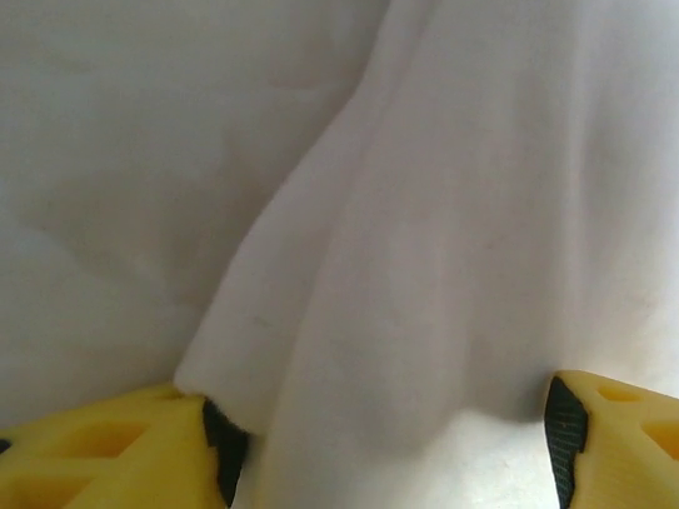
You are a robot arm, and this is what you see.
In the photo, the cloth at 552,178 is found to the right of the gripper.
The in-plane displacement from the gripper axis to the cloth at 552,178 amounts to 3.2 centimeters to the right and 3.3 centimeters up.
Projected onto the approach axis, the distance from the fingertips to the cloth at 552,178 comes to 2.6 centimeters.
